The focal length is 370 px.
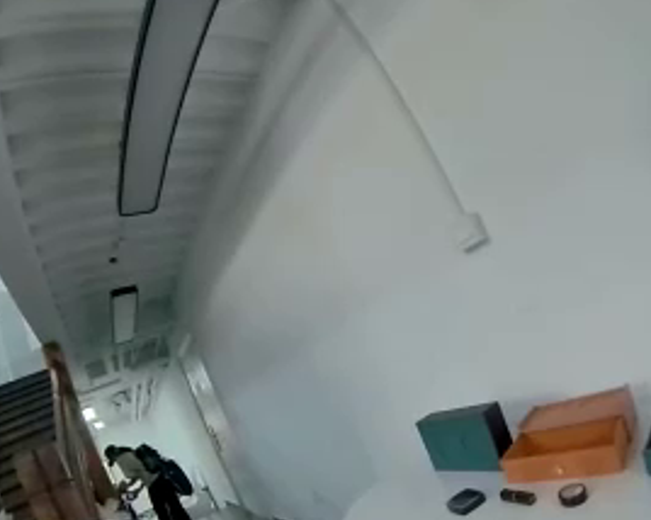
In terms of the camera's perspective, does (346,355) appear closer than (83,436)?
Yes

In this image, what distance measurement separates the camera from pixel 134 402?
422.3 cm

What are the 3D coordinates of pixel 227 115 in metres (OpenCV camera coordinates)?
(-0.516, -0.783, 2.012)

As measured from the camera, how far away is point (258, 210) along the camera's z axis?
6.537ft

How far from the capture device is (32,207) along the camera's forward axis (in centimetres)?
182.2

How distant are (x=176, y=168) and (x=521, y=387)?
2.123 metres

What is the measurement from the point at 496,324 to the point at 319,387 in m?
1.087

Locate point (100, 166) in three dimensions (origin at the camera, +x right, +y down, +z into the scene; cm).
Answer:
(-116.3, -54.7, 187.4)

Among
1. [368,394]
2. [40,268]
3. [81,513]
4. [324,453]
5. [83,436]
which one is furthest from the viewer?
[83,436]

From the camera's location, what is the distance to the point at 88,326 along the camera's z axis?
344.3 centimetres

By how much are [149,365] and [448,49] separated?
447.3cm

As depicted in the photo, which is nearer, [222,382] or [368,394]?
[368,394]

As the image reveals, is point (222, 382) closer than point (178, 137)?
No

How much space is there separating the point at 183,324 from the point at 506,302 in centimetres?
340.2

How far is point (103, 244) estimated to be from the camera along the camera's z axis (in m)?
2.468

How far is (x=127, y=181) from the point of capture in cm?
157.9

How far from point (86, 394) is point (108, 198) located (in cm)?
305.0

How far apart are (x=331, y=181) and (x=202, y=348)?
2.419m

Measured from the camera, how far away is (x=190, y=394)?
4.015 meters

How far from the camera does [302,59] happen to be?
5.053 feet

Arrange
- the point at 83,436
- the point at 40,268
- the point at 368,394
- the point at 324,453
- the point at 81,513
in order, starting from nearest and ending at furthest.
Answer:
the point at 81,513 → the point at 368,394 → the point at 324,453 → the point at 40,268 → the point at 83,436

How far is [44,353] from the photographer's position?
8.924 ft

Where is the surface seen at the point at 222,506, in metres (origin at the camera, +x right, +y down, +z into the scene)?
(-1.464, 3.155, 4.030)
